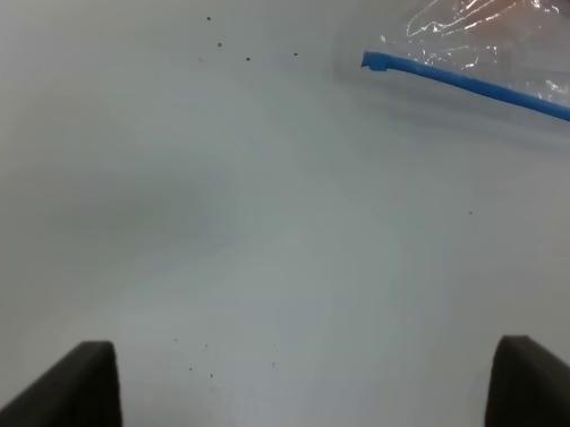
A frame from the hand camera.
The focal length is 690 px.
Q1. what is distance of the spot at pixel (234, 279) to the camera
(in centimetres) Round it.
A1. Around 38 centimetres

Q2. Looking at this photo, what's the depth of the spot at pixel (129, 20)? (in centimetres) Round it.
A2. Around 49 centimetres

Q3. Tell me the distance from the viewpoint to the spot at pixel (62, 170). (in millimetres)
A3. Around 415 millimetres

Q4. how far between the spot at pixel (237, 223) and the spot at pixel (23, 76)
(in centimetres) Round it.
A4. Around 18 centimetres

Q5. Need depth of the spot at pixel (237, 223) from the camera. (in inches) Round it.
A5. Around 16 inches

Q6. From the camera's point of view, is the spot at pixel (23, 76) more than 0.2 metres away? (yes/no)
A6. Yes

